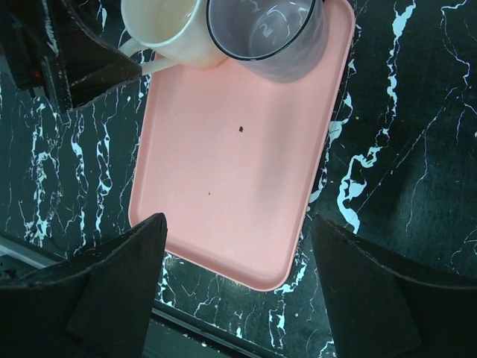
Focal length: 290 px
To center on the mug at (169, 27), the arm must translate left.
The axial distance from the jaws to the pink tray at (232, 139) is 0.166 metres.
